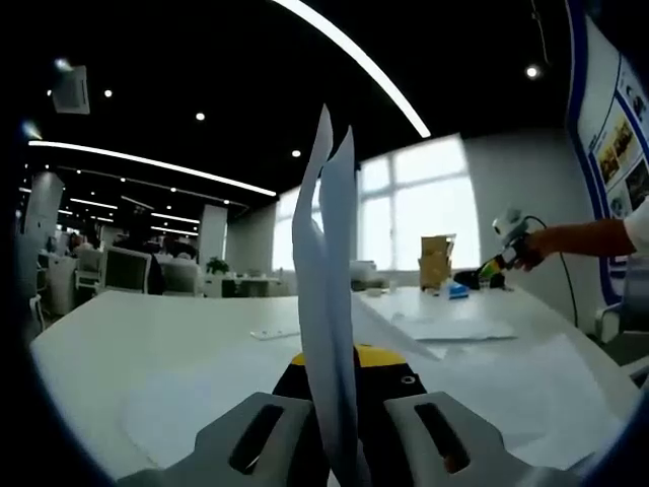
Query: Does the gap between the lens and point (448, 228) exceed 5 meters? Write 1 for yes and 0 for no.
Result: 0
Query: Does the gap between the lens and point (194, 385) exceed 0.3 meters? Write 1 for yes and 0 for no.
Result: 0
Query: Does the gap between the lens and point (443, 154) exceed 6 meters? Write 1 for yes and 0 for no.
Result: 0
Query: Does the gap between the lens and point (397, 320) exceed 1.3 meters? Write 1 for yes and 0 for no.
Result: 0
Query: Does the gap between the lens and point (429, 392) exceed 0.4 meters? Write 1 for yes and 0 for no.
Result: 0
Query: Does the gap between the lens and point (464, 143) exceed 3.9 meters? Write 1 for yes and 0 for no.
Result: 0
